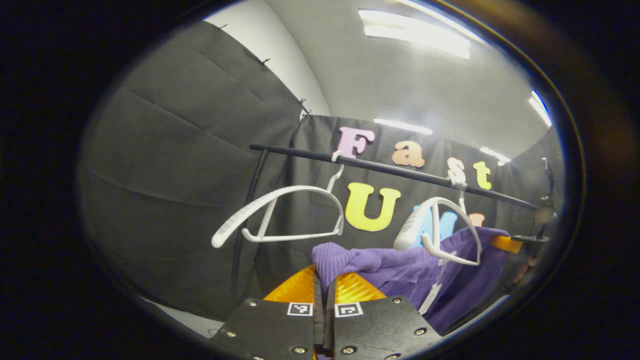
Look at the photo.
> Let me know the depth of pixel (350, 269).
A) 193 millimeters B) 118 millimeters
B
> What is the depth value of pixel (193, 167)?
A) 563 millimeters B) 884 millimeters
A
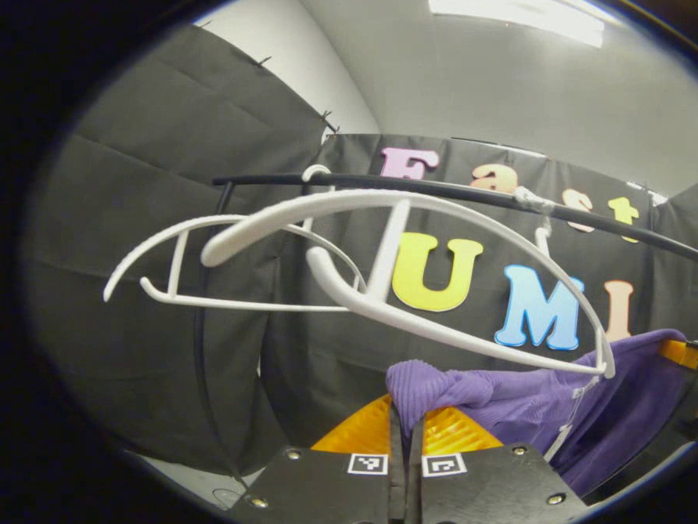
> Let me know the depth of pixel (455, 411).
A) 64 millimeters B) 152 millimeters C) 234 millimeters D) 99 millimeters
D
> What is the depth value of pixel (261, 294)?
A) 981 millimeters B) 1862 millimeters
A
